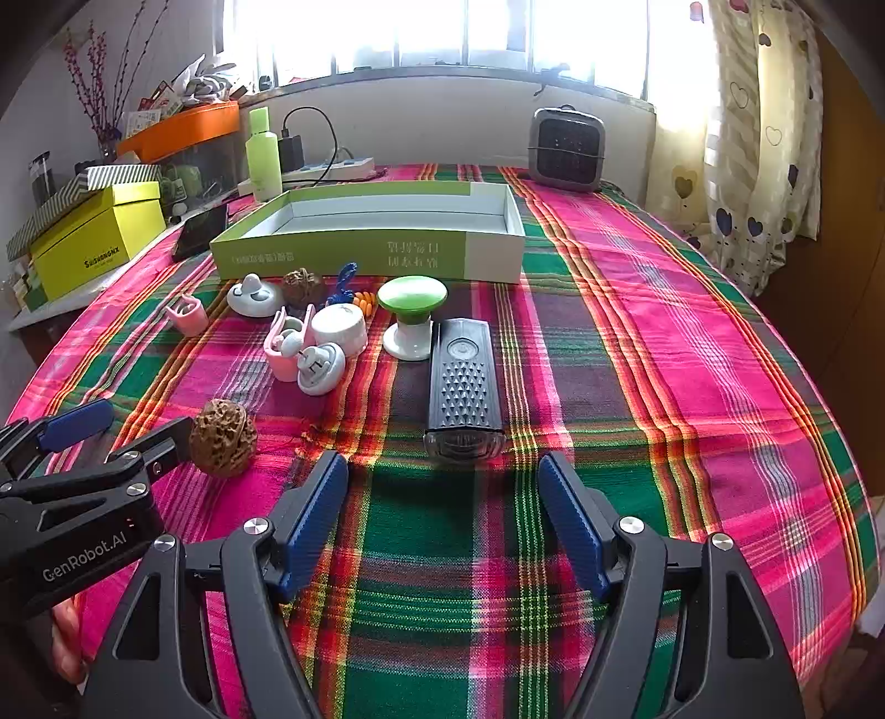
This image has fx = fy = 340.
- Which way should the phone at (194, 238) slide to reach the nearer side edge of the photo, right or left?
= left
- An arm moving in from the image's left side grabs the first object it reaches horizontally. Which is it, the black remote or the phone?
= the phone
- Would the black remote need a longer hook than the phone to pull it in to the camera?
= no
